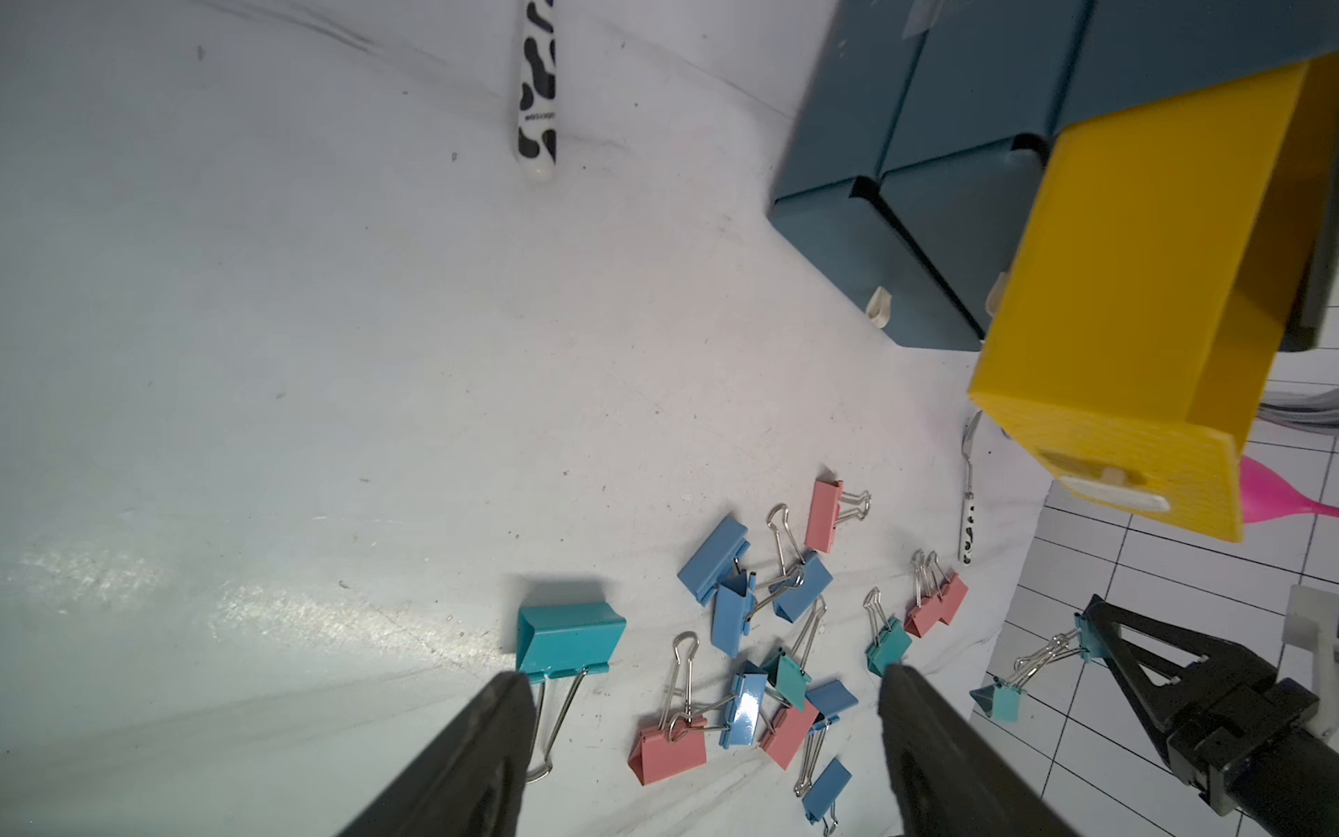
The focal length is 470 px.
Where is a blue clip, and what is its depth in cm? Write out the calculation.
Pixel: (718, 556)
Opposite edges: (690, 592), (742, 525)
Apparent span = sqrt((742 - 690)**2 + (592 - 525)**2) = 85 px
Physical span ~ 5.1 cm
Depth = focal length * physical span / apparent span = 470 * 5.1 / 85 = 28.2 cm
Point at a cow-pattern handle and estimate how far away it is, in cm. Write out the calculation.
Pixel: (969, 498)
Opposite edges: (965, 564), (969, 492)
Apparent span = sqrt((969 - 965)**2 + (564 - 492)**2) = 72 px
Physical span ~ 8.5 cm
Depth = focal length * physical span / apparent span = 470 * 8.5 / 72 = 55.5 cm
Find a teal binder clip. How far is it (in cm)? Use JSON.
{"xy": [890, 640], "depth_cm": 46.4}
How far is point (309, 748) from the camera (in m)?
0.195
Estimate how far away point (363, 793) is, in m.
0.210
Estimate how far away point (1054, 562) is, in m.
0.744
